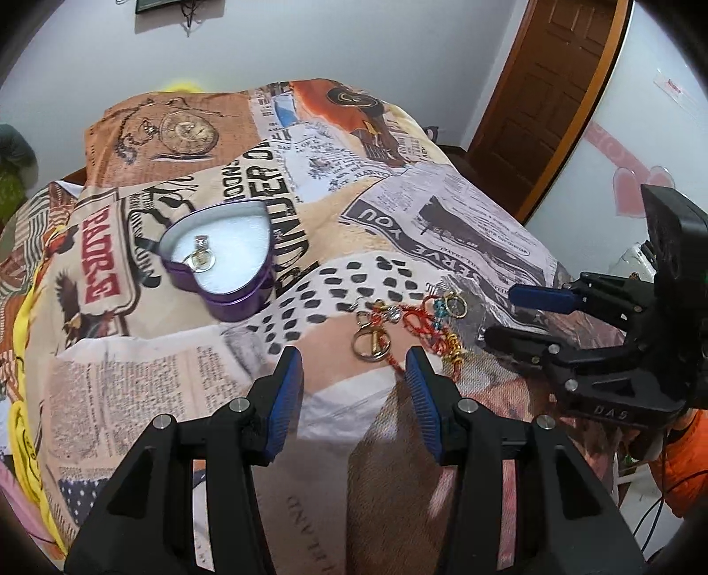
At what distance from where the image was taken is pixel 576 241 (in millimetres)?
890

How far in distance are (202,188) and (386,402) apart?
0.269m

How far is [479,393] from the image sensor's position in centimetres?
13.3

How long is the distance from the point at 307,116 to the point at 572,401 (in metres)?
0.700

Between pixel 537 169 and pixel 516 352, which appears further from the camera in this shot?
pixel 537 169

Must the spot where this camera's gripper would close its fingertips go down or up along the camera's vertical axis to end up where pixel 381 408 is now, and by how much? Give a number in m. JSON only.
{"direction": "down", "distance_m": 0.026}

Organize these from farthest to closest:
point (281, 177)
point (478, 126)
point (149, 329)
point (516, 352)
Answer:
1. point (478, 126)
2. point (281, 177)
3. point (149, 329)
4. point (516, 352)

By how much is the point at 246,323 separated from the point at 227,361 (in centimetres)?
3.3

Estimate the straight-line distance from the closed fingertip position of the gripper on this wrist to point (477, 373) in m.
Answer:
0.077

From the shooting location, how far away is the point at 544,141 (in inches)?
50.92

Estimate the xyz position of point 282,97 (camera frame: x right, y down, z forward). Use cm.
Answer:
(-19.3, -50.2, 58.7)

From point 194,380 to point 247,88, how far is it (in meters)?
1.392

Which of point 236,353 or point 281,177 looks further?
point 281,177

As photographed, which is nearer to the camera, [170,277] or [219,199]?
[170,277]

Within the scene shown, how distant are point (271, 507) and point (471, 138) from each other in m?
2.402

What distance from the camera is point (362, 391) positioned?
0.131 m

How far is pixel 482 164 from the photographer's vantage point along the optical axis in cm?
184.8

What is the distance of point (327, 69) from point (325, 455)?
156.2 cm

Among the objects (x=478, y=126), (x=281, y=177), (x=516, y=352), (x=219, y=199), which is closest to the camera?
(x=516, y=352)

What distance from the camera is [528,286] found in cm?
17.5

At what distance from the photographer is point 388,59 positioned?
115.1cm

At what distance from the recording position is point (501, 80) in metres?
1.365

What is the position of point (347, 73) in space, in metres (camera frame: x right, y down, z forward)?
(-0.040, -1.148, 1.151)

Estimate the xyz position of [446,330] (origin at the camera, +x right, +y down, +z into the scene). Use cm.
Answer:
(5.9, 3.0, 16.8)

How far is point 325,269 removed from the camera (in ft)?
0.615

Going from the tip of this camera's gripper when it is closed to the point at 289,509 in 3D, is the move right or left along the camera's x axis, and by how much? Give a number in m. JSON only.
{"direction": "left", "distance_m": 0.029}

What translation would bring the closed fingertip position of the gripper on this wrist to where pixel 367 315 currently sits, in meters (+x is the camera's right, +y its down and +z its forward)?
(0.008, -0.016, 0.037)
